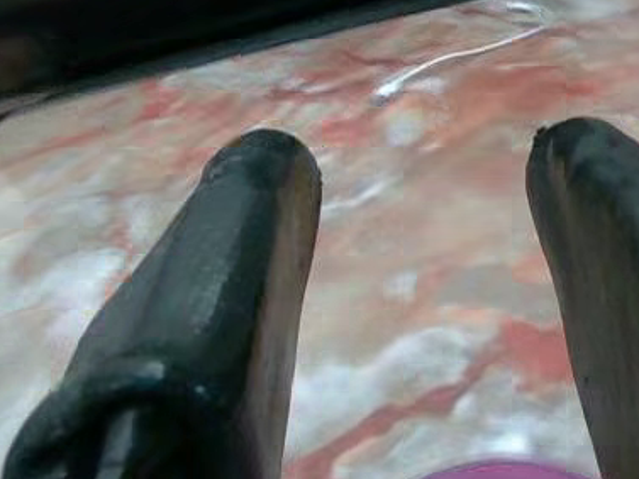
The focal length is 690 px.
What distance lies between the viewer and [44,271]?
0.46 metres

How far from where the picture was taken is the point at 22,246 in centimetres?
50.5

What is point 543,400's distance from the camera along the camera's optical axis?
273 millimetres

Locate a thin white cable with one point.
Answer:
(463,49)

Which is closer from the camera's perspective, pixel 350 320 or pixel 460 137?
pixel 350 320

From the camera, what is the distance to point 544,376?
0.926 feet

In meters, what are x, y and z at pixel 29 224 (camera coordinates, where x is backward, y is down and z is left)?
(-0.532, -0.012, 0.210)

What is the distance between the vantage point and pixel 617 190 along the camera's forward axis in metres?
0.07

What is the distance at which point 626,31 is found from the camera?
0.57 m

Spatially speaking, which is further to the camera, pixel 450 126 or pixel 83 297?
pixel 450 126

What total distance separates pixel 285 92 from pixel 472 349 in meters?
0.39

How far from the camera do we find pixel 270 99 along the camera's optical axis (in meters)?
0.63

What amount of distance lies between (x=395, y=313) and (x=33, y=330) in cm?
21.1

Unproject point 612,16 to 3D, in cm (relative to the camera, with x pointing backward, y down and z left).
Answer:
(-60.8, -20.9, -27.3)

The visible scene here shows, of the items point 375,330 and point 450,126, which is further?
point 450,126

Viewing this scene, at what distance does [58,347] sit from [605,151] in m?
0.36

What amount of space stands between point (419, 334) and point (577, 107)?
0.24 meters

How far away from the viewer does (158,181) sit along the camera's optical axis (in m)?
0.54
